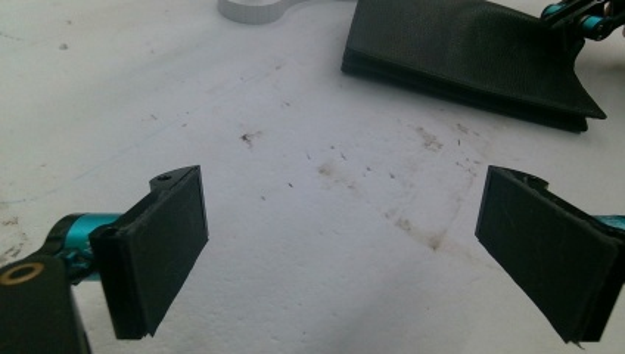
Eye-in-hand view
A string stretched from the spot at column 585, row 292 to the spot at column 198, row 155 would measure 168 millimeters.
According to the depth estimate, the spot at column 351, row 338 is 129 millimeters from the camera.
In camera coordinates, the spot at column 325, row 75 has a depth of 238 millimeters.
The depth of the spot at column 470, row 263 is 157 millimeters.
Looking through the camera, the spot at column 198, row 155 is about 177 millimeters away.
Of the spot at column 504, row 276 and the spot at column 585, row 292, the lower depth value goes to the spot at column 585, row 292.
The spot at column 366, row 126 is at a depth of 209 millimeters.
